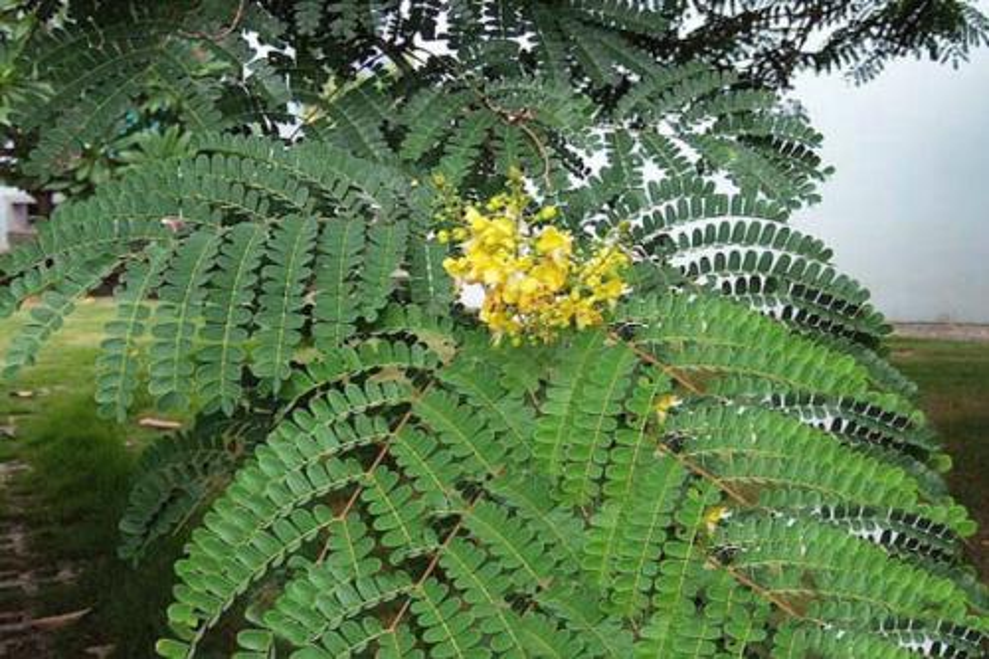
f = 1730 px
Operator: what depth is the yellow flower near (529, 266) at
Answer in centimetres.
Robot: 113
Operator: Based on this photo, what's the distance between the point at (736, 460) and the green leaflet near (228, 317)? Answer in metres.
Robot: 0.34
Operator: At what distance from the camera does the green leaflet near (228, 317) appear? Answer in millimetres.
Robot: 1131
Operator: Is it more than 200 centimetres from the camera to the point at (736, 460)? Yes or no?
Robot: No
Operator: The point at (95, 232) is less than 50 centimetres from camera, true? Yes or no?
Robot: No
